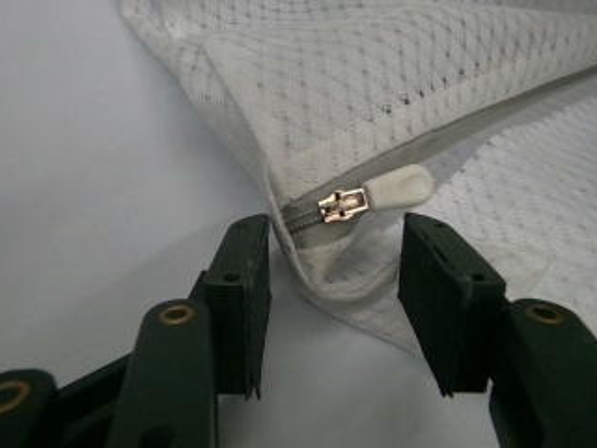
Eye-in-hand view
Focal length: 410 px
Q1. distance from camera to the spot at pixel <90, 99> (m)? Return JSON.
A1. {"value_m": 0.137}

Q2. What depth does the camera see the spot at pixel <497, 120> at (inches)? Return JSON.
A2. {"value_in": 5.9}

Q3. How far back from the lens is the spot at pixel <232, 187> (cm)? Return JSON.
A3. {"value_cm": 12.9}

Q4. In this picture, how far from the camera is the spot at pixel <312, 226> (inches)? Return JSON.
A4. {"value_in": 3.8}

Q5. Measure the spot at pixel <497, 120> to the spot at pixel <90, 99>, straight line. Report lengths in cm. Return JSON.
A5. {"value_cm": 14.6}

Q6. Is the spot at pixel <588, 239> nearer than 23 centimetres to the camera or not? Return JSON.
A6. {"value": true}

